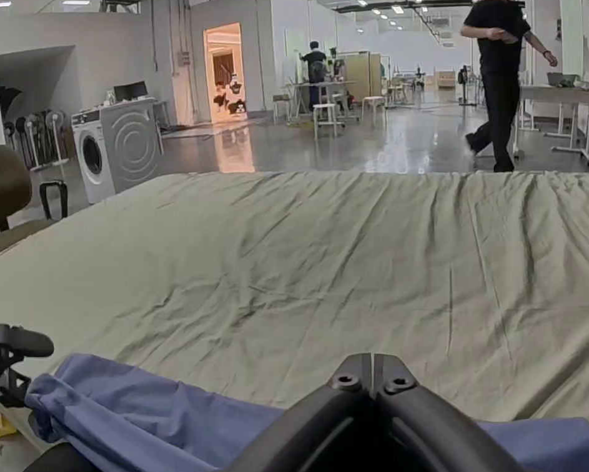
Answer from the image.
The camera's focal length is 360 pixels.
Less than 20 meters from the camera: is that where the spot at (257, 66) is? -> Yes
How far back from the lens is the spot at (263, 54) in metres? Roughly is fine. -> In this image, the depth of the spot at (263, 54) is roughly 6.9 meters.
So is the spot at (248, 357) further from the camera than 0.25 meters, would you say? -> Yes
Any idea how far the spot at (363, 60) is from the spot at (565, 4) in metres? Roughly is fine. -> The vector from the spot at (363, 60) to the spot at (565, 4) has a length of 4.3 meters.
